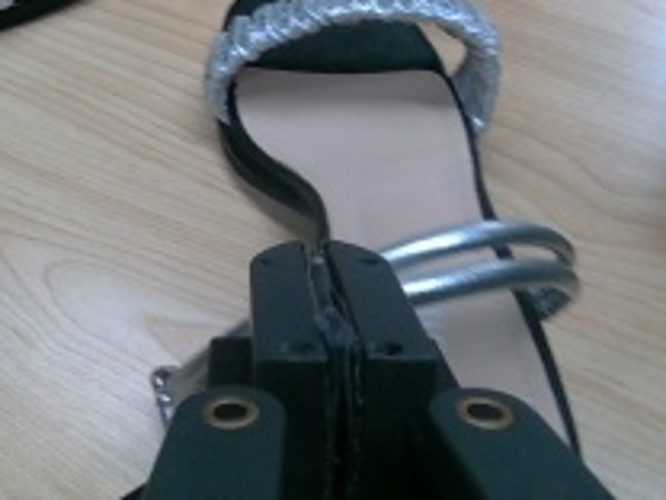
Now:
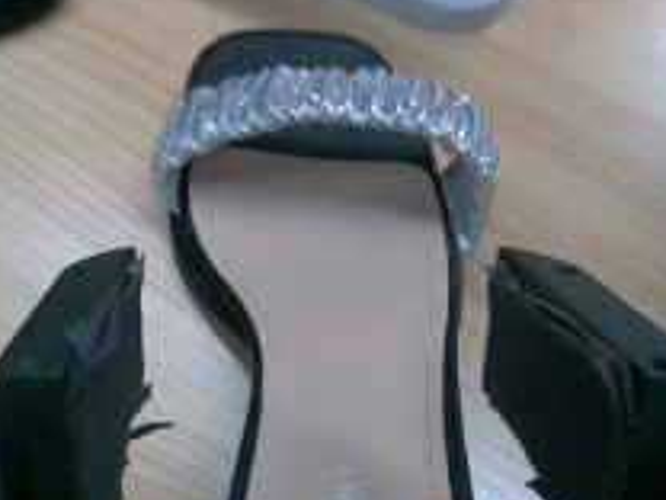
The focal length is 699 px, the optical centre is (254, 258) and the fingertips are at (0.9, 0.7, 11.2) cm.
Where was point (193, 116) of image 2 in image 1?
[239, 33]
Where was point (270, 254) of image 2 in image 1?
[316, 143]
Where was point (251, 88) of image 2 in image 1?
[287, 4]
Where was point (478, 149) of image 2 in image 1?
[484, 33]
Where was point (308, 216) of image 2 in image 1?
[343, 113]
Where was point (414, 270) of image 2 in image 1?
[440, 144]
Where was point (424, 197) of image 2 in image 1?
[440, 92]
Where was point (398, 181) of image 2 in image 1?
[416, 83]
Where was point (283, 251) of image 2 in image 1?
[326, 140]
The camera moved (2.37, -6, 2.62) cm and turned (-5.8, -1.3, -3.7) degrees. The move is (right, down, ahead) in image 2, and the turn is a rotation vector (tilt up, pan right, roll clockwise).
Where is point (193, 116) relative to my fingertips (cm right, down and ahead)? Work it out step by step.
Same point in image 1: (239, 33)
Lens distortion: small
Without the rotation = (239, 33) rotated by (5.8, 1.3, 3.7) degrees = (272, -48)
Shift in y = -48 - 116 = -164 px
Pixels from centre = -48 - 258 = -306 px
Depth = (focal length * move down - pixels from centre * move ahead) / shift = (699 * (-6) - (-306) * 2.62) / (-164) = (-4194 - (-801.72)) / (-164) = -3392.28 / (-164) = 20.7 cm
Right of the camera = (x - centre x) * depth / focal length = (193 - 254) * 20.7 / 699 = -1.8 cm
Down from the camera = (y - centre y) * depth / focal length = (116 - 258) * 20.7 / 699 = -4.2 cm
From the fingertips = (right, down, depth) - fingertips = (-1.8, -4.2, 20.7) - (0.9, 0.7, 11.2) = (-2.7, -4.9, 9.5) cm
Would closing now pinch that exact spot? no
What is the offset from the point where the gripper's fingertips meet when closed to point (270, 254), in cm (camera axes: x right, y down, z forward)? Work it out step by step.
Same point in image 1: (316, 143)
Lens distortion: small
Without the rotation = (316, 143) rotated by (5.8, 1.3, 3.7) degrees = (343, 73)
Shift in y = 73 - 254 = -181 px
Pixels from centre = 73 - 258 = -185 px
Depth = (focal length * move down - pixels from centre * move ahead) / shift = (699 * (-6) - (-185) * 2.62) / (-181) = (-4194 - (-484.7)) / (-181) = -3709.3 / (-181) = 20.5 cm
Right of the camera = (x - centre x) * depth / focal length = (270 - 254) * 20.5 / 699 = 0.5 cm
Down from the camera = (y - centre y) * depth / focal length = (254 - 258) * 20.5 / 699 = -0.1 cm
From the fingertips = (right, down, depth) - fingertips = (0.5, -0.1, 20.5) - (0.9, 0.7, 11.2) = (-0.4, -0.8, 9.3) cm
Would closing now pinch that exact spot? no
